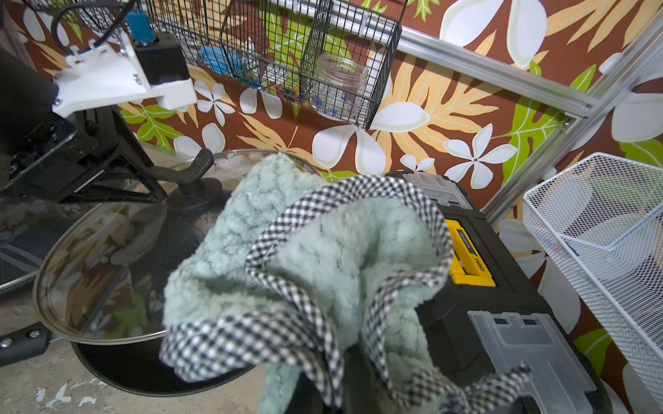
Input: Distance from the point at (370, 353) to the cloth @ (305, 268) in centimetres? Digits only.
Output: 3.0
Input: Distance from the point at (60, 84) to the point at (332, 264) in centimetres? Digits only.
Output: 22.4
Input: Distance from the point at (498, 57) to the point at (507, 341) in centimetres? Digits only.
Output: 41.3
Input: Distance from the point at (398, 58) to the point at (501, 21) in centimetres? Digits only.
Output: 15.9
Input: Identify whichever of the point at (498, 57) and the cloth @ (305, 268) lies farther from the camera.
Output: point at (498, 57)
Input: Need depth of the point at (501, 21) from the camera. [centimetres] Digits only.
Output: 37.0
